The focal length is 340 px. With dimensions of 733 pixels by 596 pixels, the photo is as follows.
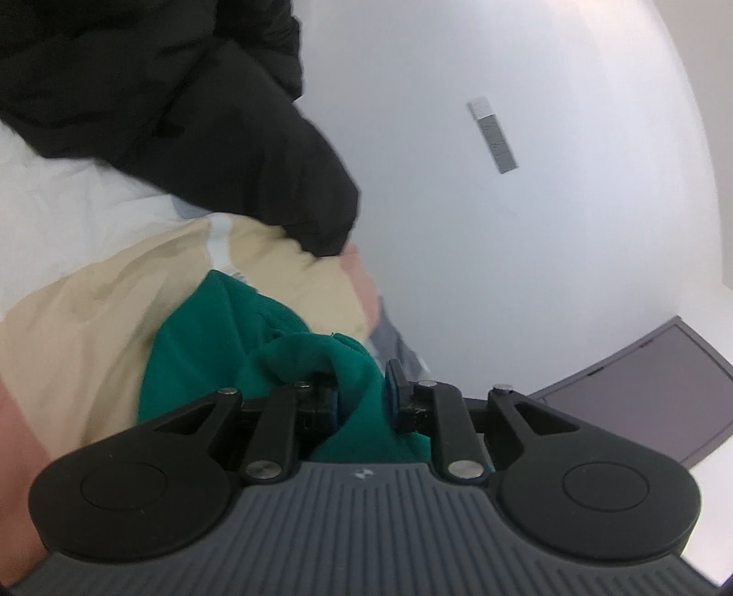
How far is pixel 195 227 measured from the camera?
0.746 ft

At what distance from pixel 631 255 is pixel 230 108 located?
198.6 cm

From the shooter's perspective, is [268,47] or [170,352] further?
[268,47]

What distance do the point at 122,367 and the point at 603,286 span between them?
1.998m

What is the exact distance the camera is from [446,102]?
1297 millimetres

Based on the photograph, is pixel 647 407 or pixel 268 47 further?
pixel 647 407

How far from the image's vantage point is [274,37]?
1.232 feet

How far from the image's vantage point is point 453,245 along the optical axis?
5.087 feet

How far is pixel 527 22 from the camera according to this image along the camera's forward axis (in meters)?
1.075

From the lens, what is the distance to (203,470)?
2.19 inches

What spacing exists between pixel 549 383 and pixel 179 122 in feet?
7.086

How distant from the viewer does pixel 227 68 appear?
8.92 inches

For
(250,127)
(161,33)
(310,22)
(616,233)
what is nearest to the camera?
(161,33)

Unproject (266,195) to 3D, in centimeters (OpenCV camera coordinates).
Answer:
(-9.3, -8.6, 30.0)

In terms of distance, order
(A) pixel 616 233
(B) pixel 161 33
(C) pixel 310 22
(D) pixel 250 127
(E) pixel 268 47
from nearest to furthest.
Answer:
1. (B) pixel 161 33
2. (D) pixel 250 127
3. (E) pixel 268 47
4. (C) pixel 310 22
5. (A) pixel 616 233

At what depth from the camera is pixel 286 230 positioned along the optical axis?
1.141 ft

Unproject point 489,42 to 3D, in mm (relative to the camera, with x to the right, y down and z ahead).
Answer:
(541, -1091, 1152)

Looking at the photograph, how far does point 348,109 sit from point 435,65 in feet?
1.423

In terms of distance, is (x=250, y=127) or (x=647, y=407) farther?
(x=647, y=407)

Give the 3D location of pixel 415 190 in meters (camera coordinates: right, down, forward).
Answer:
(0.216, -0.435, 1.467)

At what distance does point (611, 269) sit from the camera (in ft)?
4.943

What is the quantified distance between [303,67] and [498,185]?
102.1 cm

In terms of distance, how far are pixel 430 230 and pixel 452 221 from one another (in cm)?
10.9
